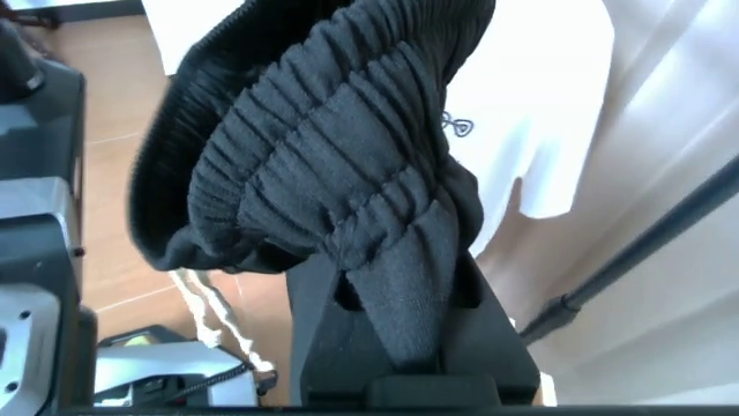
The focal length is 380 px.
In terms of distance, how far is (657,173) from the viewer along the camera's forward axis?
678 mm

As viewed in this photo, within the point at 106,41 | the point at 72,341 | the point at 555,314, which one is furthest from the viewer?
the point at 106,41

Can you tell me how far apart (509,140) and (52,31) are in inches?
101.40

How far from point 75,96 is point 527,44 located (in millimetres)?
616

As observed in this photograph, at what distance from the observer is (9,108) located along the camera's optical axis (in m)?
0.420

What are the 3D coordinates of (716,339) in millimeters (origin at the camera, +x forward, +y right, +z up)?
(653, 628, -239)

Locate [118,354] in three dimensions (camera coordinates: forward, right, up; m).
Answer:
(0.870, -0.597, -0.354)

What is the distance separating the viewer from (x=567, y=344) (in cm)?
100.1

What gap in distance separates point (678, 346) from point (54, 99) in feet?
3.672

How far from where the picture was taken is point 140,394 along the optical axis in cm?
85.4

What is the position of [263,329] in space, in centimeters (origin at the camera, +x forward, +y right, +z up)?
(117.8, -33.1, -39.5)

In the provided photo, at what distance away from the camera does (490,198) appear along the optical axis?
2.336 ft

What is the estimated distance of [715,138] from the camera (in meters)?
0.582

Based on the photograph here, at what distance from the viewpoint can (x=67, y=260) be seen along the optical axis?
1.211 ft

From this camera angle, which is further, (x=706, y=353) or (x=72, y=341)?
(x=706, y=353)

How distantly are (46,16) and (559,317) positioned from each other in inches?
109.92

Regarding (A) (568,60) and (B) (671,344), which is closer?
(A) (568,60)

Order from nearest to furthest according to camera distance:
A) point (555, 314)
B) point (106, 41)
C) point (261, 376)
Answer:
1. point (555, 314)
2. point (261, 376)
3. point (106, 41)

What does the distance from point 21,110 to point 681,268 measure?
104.5cm

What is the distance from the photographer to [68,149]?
0.425 meters

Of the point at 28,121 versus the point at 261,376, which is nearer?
the point at 28,121

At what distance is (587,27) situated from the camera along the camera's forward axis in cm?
49.4

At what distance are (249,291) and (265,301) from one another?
62 millimetres
